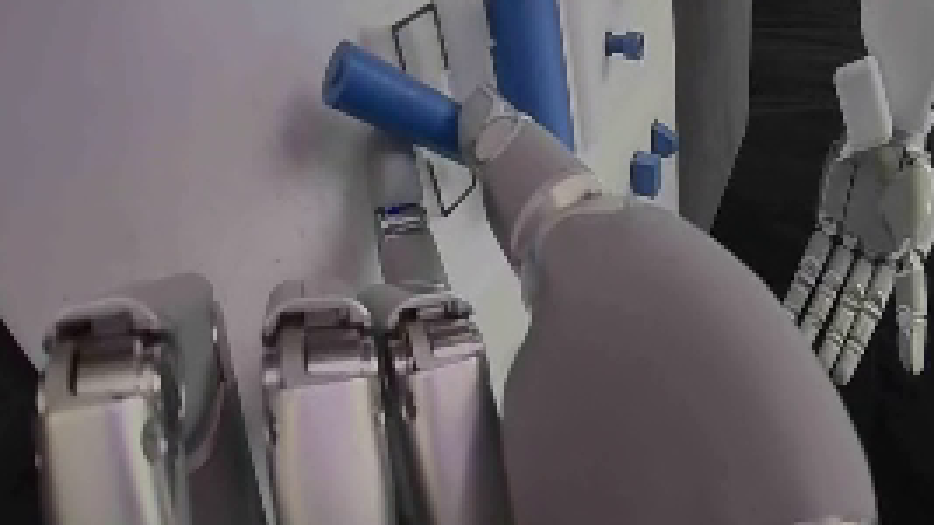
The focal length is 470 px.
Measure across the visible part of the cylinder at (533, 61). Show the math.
Physical span ≈ 2.5 cm
Edges: (494, 67), (563, 58)
Span in pixels = √((563 - 494)² + (67 - 58)²) = 70 px
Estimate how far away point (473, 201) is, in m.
0.189
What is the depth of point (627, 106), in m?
0.292
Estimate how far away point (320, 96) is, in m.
0.125
